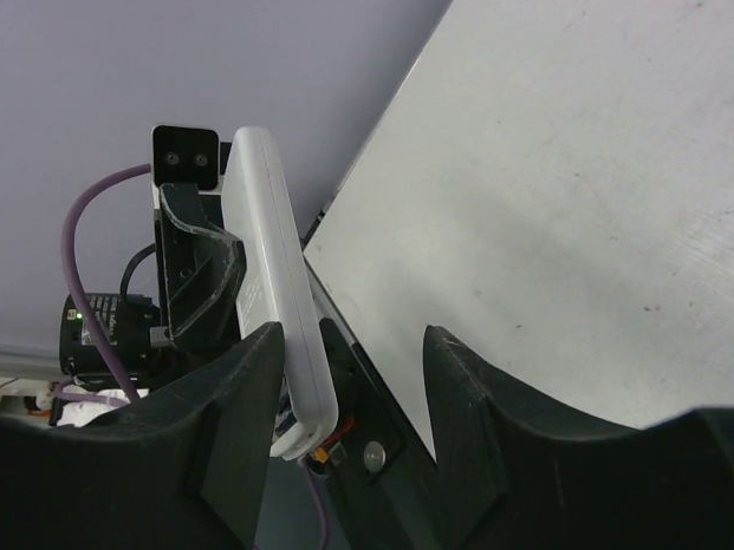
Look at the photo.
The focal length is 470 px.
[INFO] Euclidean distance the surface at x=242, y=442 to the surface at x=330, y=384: 52 mm
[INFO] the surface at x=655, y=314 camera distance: 316 mm
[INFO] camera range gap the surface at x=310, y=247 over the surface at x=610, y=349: 339 mm
